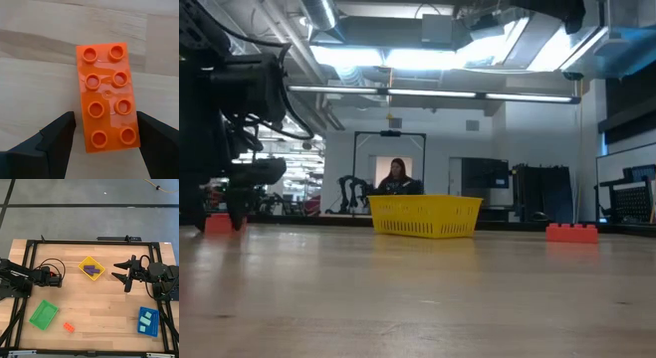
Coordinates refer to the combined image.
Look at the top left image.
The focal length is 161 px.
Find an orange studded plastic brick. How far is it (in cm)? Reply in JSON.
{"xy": [108, 96], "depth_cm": 9.4}
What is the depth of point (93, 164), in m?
0.110
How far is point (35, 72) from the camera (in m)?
0.109
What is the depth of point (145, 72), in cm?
12.2
